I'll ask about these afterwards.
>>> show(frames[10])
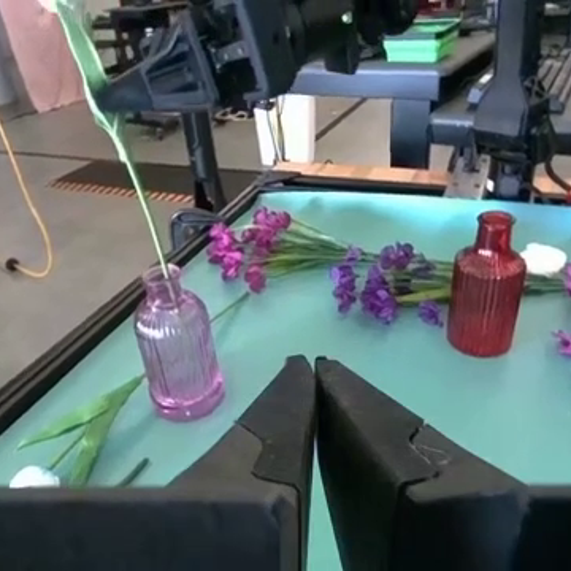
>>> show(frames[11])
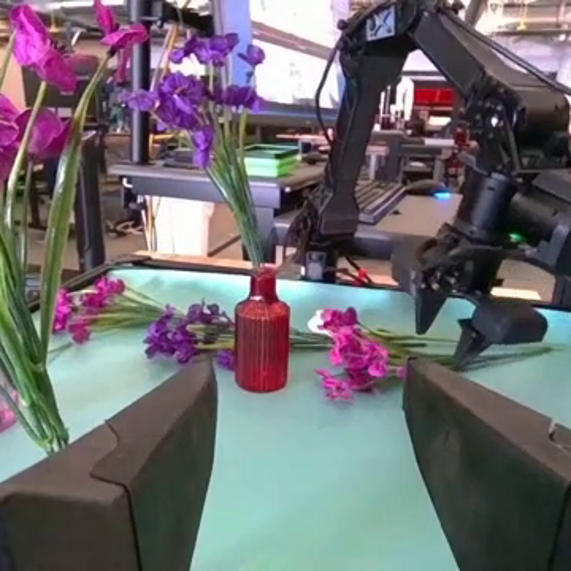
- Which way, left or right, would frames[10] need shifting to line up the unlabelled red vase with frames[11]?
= left
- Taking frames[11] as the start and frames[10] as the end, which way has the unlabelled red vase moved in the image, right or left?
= right
